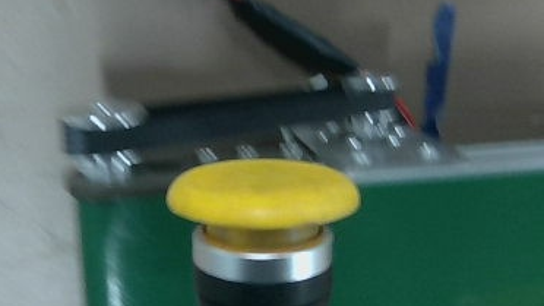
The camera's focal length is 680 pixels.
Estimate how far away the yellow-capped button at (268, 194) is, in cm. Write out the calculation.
Actual size ≈ 4.2 cm
Opposite edges: (167, 194), (360, 194)
Size in pixels = 360 - 167 = 193 px
Depth = focal length * actual size / size in pixels = 680 * 4.2 / 193 = 14.8 cm
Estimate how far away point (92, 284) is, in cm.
23.3
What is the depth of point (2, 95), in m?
0.27
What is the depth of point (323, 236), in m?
0.15
